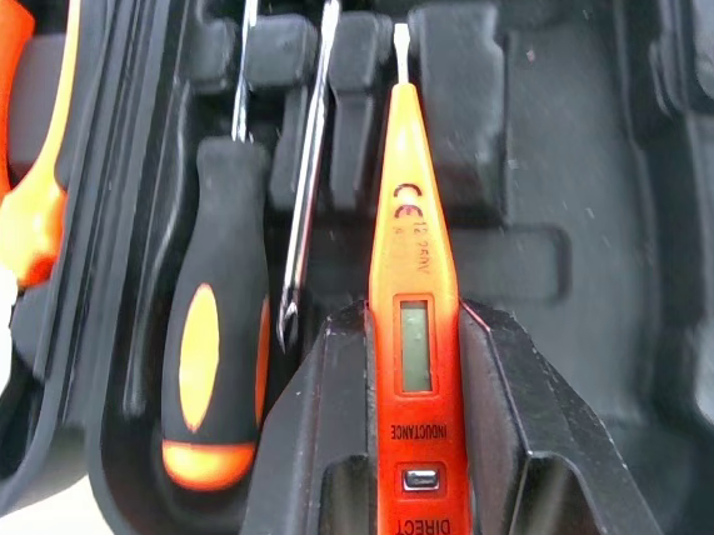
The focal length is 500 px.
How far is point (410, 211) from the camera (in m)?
0.10
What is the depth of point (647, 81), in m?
0.11
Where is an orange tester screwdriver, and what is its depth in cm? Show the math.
Position in the image: (424, 490)
Edge pixels: (369, 301), (459, 298)
Size in the image = sqrt((459 - 369)**2 + (301 - 298)**2) = 90 px
True size ~ 1.6 cm
Distance from the camera = focal length * true size / size in the image = 500 * 1.6 / 90 = 8.9 cm
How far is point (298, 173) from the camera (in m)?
0.12
